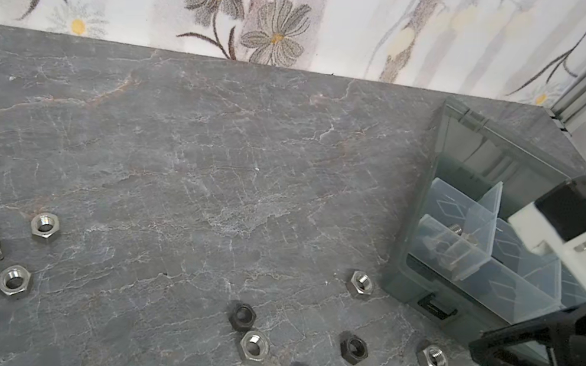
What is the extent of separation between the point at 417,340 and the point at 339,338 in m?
0.09

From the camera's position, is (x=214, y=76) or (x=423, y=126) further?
(x=423, y=126)

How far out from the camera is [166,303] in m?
0.33

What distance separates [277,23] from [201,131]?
0.729 feet

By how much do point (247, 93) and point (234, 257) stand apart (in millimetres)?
244

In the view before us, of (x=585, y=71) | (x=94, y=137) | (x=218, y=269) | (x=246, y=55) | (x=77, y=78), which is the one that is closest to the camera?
(x=218, y=269)

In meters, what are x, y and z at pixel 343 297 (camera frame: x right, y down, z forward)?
(0.046, 0.109, 0.411)

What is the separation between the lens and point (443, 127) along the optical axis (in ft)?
2.12

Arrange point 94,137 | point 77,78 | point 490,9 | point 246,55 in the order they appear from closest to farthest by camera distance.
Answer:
1. point 94,137
2. point 77,78
3. point 246,55
4. point 490,9

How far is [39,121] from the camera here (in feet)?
1.28

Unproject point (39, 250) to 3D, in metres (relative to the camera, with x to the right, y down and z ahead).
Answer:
(-0.224, 0.056, 0.310)

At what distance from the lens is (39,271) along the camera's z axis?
11.78 inches

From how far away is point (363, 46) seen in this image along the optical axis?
0.68 metres

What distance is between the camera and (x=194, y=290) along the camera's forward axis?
34.9cm

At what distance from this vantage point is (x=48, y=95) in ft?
1.36

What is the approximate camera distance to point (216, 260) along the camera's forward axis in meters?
0.38

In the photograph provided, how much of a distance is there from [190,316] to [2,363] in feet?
0.49

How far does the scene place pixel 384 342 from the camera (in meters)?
0.40

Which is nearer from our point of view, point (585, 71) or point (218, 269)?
point (218, 269)

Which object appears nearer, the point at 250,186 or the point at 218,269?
the point at 218,269

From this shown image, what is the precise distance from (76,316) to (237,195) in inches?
8.08

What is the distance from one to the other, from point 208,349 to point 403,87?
53.0cm

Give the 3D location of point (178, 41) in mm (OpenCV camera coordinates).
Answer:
(-173, -195, 571)
